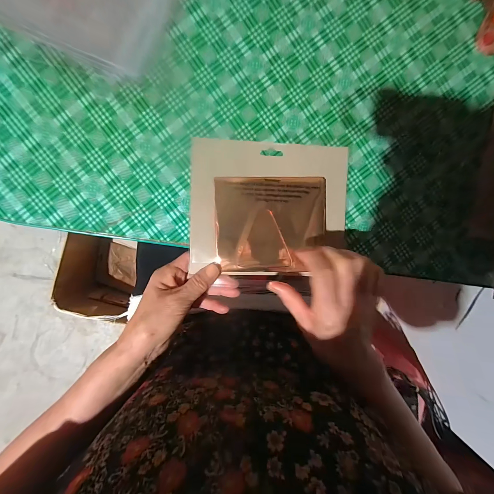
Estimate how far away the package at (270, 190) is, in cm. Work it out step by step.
Edges: (190, 206), (345, 206)
Actual span ~ 19.2 cm
Span in pixels = 345 - 190 = 155 px
Focal length ~ 250 px
Depth = focal length * actual span / span in pixels = 250 * 19.2 / 155 = 31.0 cm
